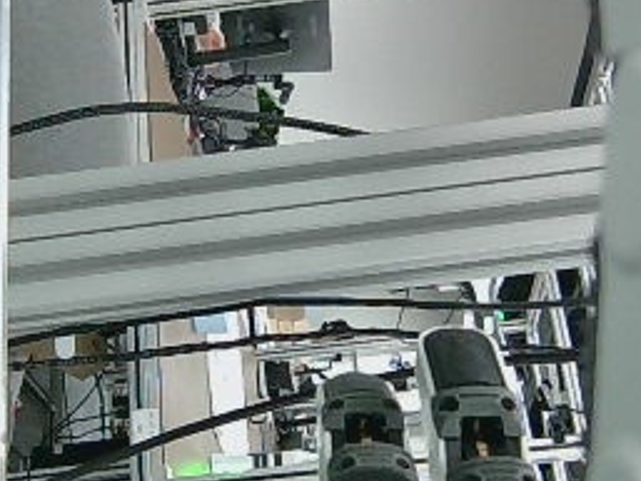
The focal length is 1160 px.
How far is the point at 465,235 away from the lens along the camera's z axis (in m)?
0.473

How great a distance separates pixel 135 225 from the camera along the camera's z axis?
478 millimetres

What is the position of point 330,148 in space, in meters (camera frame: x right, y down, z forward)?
(0.004, -0.039, 0.486)

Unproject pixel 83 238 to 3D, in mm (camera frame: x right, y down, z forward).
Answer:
(-98, -1, 477)

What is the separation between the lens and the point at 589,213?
47.4 centimetres

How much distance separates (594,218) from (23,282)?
235 millimetres

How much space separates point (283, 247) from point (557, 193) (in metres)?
0.113

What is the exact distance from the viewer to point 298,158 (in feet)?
1.590

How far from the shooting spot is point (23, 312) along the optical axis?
47.5cm

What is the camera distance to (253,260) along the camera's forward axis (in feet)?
1.553

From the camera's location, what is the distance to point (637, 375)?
0.069 meters

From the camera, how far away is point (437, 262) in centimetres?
47.3

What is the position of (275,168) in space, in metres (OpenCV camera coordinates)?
(-0.019, -0.030, 0.483)

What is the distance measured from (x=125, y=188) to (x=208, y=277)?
0.173ft

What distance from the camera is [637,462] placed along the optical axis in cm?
6.8

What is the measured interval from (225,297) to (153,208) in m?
0.048
